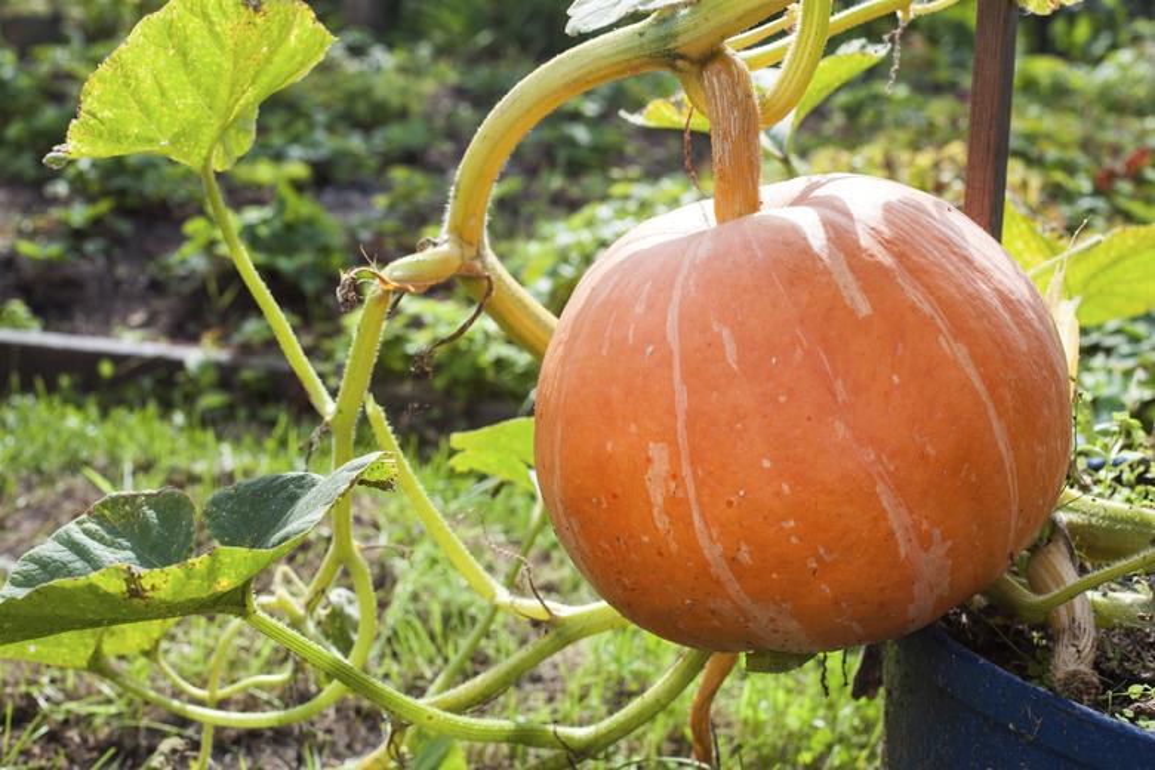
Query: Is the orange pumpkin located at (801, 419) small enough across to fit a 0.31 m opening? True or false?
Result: True
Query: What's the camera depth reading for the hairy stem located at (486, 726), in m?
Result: The picture puts the hairy stem located at (486, 726) at a depth of 1.018 m.
